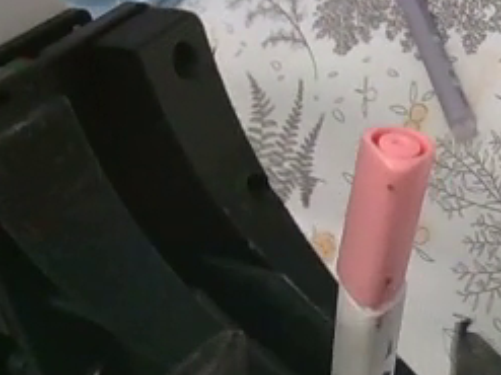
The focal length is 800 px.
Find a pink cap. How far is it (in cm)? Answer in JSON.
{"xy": [392, 165], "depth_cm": 12.6}
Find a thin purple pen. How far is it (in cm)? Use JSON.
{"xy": [424, 33], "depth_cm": 36.2}
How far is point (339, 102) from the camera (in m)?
0.400
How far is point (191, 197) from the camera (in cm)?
16.8
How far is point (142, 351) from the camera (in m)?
0.149
